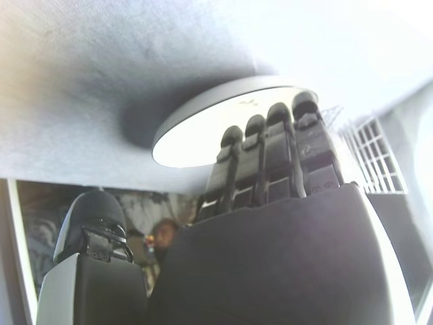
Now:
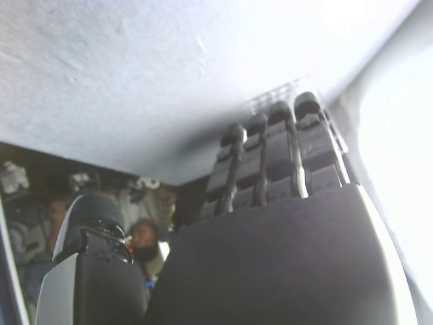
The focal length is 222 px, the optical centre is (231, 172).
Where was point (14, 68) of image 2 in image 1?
[7, 108]
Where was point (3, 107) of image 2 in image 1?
[3, 148]
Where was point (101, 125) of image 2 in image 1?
[124, 155]
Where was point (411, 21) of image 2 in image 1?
out of view
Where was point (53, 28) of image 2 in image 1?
[53, 56]
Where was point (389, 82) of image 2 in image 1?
out of view
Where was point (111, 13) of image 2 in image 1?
[137, 31]
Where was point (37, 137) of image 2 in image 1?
[50, 171]
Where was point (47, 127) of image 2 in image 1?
[61, 162]
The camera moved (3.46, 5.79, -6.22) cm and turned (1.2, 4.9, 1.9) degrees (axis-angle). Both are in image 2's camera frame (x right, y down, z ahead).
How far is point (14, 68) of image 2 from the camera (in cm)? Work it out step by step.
In image 1: (7, 108)
Lens distortion: too large to triangulate
Depth by eye ≈ 18.8 cm
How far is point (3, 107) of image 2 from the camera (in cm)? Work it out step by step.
In image 1: (3, 148)
Lens distortion: too large to triangulate
Depth by eye ≈ 22.2 cm
